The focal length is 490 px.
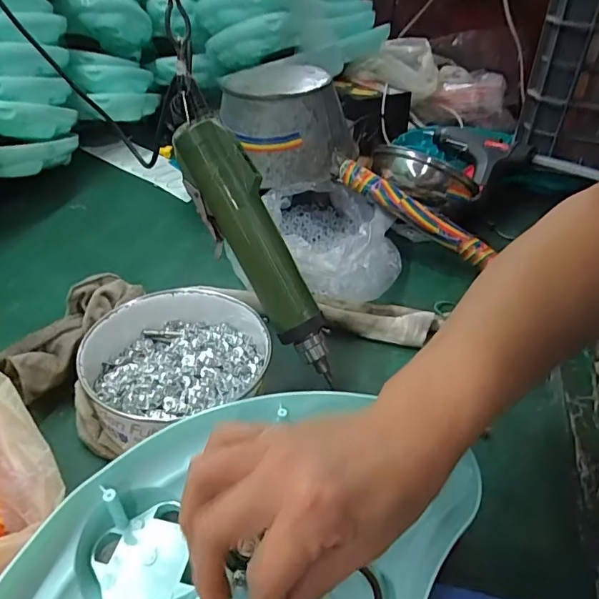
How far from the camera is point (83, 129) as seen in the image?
69.9 centimetres

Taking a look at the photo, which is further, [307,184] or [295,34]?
[295,34]

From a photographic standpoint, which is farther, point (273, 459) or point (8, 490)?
point (8, 490)

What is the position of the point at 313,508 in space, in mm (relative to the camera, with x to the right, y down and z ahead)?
(6, 89, 209)

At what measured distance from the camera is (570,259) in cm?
31.1

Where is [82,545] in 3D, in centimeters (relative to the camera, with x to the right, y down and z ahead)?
(-11.9, 13.5, 26.8)

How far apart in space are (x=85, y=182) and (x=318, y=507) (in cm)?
58.3

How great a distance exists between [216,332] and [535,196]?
1.566 feet

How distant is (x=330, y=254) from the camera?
0.442 metres

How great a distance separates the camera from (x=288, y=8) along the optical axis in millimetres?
571

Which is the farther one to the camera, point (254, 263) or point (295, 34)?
point (295, 34)

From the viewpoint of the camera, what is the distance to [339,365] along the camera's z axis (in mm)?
437

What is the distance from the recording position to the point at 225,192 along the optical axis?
377mm

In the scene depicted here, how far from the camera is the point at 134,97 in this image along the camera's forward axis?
0.668 m

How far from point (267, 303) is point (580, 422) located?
0.271 m

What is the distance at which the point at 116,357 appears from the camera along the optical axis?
40.7 cm

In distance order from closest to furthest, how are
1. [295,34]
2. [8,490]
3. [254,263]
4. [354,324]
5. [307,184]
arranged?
[8,490]
[254,263]
[354,324]
[307,184]
[295,34]

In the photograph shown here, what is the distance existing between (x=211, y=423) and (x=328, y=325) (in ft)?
0.596

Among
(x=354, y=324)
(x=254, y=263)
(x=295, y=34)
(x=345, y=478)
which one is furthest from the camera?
(x=295, y=34)

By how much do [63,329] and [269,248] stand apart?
17.8cm

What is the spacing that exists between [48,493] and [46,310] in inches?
9.73

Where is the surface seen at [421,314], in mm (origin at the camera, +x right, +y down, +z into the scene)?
(116, 15, 467)

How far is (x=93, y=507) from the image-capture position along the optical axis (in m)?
0.275
